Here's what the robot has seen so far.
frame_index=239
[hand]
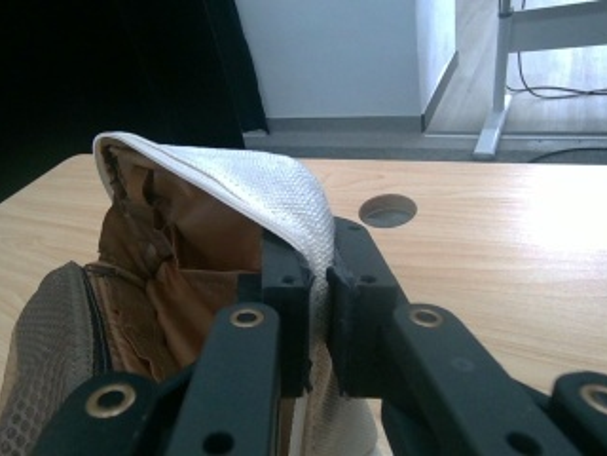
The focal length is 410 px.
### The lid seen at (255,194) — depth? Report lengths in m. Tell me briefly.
Maybe 0.09m.

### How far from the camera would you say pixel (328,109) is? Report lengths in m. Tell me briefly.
It's 1.83m away.

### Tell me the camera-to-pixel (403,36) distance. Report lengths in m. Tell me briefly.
I'd estimate 1.52m.

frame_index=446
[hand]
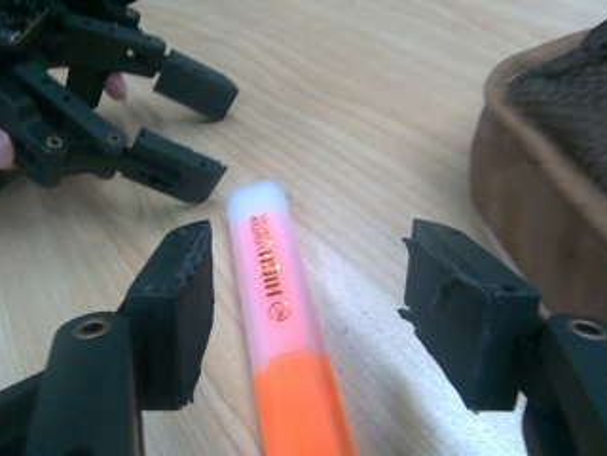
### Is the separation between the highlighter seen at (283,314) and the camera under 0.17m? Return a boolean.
true

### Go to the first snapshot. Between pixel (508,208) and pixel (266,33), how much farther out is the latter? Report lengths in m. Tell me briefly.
by 1.38m

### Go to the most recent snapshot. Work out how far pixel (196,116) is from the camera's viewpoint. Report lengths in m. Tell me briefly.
0.24m or so.

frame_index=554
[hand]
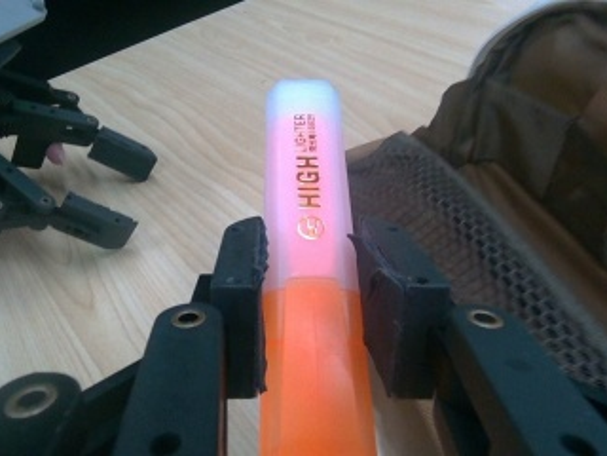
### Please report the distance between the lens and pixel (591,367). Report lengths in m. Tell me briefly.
Roughly 0.10m.

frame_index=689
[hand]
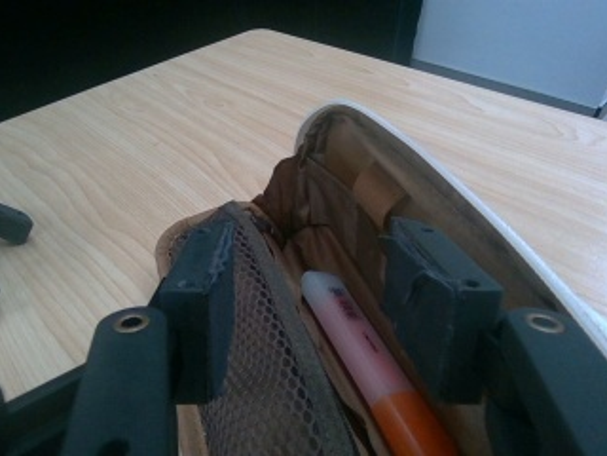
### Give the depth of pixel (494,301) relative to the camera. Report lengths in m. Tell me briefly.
The camera is 0.07m from pixel (494,301).

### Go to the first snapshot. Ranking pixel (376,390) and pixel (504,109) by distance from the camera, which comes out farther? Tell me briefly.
Pixel (504,109) lies farther out.

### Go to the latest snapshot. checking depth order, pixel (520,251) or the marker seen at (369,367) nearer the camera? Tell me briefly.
It's pixel (520,251).

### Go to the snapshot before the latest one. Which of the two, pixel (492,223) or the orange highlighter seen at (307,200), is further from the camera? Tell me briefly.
That's pixel (492,223).

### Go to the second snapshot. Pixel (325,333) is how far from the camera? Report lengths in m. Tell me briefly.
I'd estimate 0.14m.

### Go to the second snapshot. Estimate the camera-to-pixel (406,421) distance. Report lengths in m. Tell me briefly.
Its depth is about 0.12m.

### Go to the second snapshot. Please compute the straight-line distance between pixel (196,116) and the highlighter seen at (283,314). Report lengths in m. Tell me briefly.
Looks like 0.15m.

